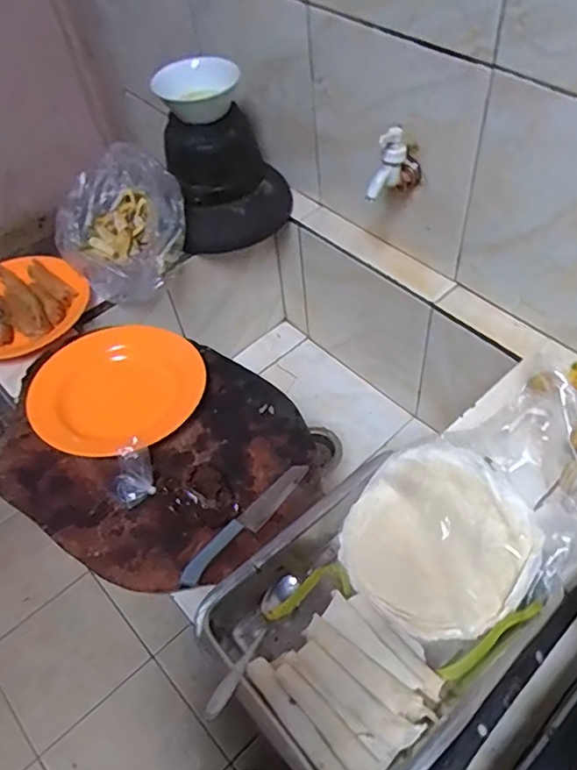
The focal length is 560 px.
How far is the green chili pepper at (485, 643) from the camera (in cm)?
53.9
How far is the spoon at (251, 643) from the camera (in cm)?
54.1
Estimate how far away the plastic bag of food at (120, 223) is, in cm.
87.7
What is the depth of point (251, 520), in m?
0.608
